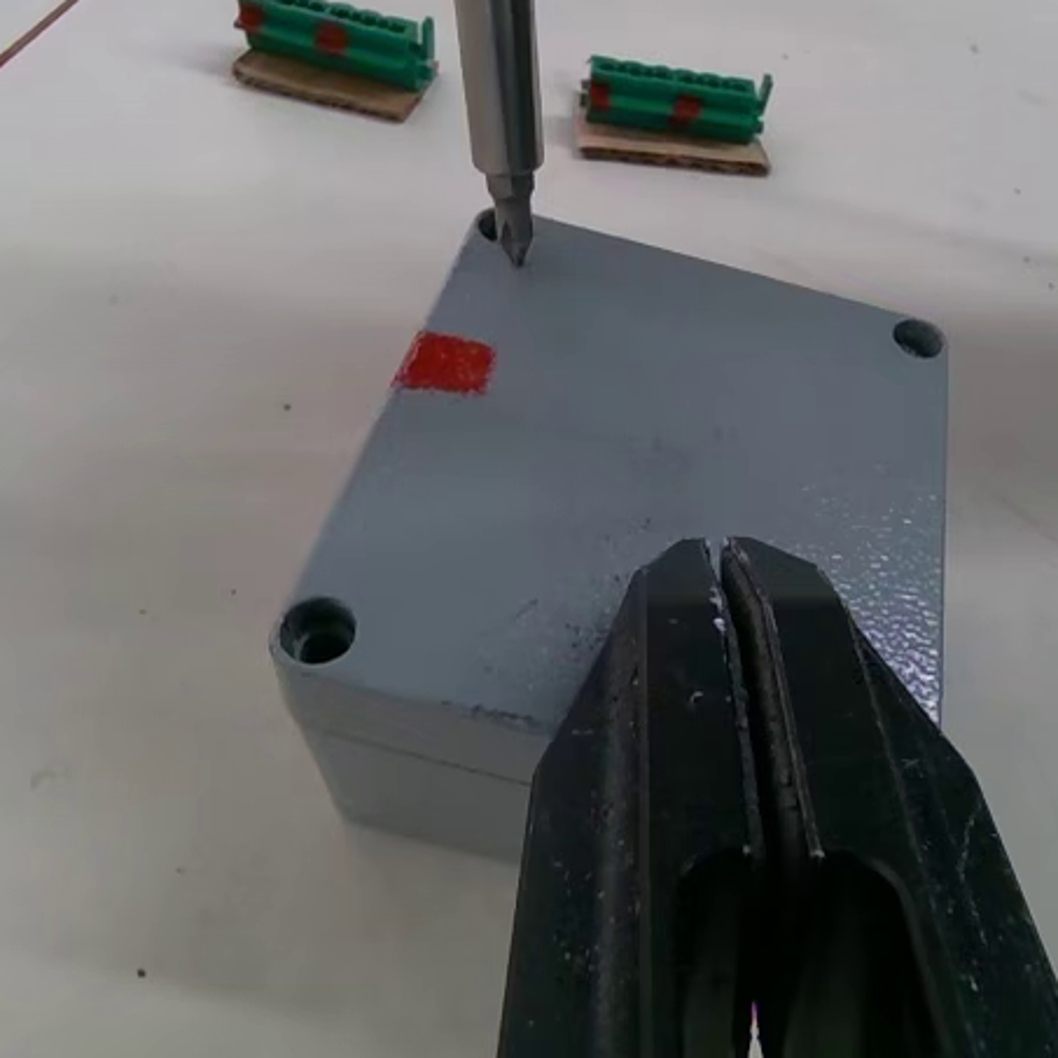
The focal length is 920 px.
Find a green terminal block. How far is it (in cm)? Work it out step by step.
Position in the image: (631, 94)
Edges: (588, 90), (762, 110)
Apparent size = √((762 - 588)² + (110 - 90)²) = 175 px
True size ≈ 4.6 cm
Depth = focal length · true size / apparent size = 920 · 4.6 / 175 = 24.2 cm
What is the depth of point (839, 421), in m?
0.12
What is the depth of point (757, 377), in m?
0.12
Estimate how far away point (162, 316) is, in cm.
18.9
